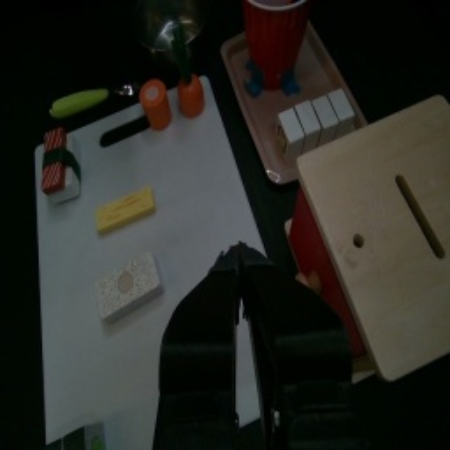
**Question:** quick one: x, y, z of the red cup from the camera in centimetres? axes x forward, y right, z up.
**Answer:** (33.9, 6.0, 17.7)

